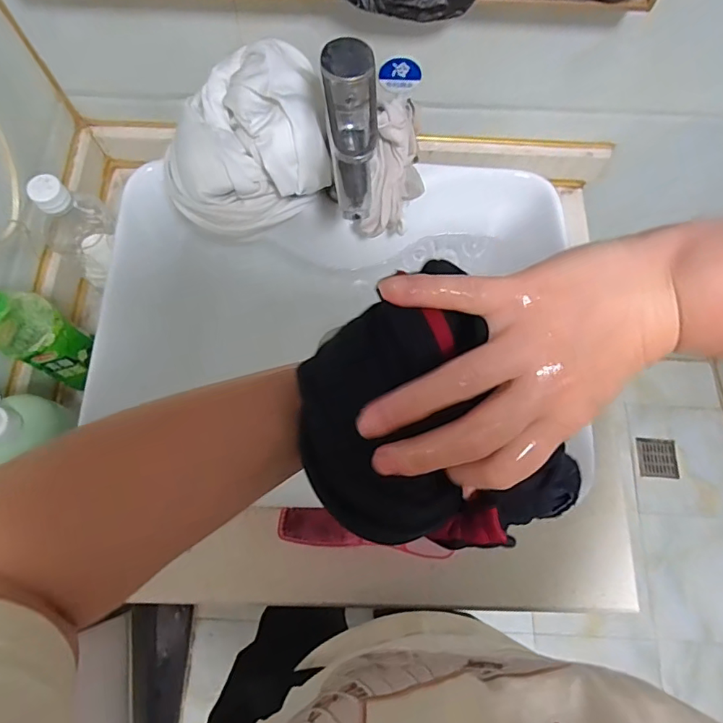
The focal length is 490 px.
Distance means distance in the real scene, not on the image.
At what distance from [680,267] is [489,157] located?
0.52 meters

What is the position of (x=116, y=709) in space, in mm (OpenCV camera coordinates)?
(-491, 697, 985)

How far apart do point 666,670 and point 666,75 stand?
1263 millimetres

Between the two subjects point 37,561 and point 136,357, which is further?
point 136,357

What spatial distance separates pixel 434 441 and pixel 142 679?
122.5 cm

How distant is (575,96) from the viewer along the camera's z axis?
59.7 centimetres

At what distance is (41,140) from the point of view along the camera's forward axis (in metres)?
0.56

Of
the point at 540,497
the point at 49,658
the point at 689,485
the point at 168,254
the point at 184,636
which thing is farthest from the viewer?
the point at 689,485

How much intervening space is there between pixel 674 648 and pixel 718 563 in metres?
0.27

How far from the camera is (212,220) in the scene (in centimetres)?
50.2

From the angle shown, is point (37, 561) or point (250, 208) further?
point (250, 208)

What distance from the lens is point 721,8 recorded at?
1.954 ft

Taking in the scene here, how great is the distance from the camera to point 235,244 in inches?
22.24

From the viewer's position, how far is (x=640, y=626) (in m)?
1.21

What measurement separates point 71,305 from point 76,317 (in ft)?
0.05

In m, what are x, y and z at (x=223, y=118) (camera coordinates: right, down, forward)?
(-0.135, -0.239, 0.484)

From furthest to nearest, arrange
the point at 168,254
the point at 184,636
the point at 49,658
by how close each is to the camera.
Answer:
the point at 184,636 → the point at 168,254 → the point at 49,658

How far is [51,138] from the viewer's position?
57.9 centimetres

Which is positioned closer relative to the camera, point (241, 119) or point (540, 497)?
point (540, 497)

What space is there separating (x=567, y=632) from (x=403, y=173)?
1.19m

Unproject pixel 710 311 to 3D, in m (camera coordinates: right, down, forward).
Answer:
(0.142, -0.020, 0.200)

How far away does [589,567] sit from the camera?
1.843 ft

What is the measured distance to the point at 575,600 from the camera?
0.55m
